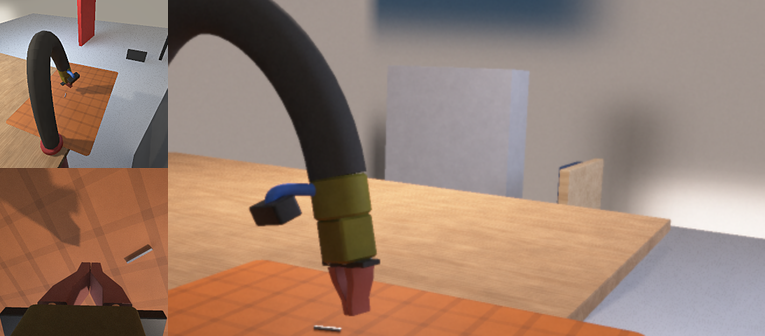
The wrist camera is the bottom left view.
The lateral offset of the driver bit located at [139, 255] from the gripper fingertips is 5.4 centimeters to the right.
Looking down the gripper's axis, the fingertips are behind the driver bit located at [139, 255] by 1.8 centimeters.
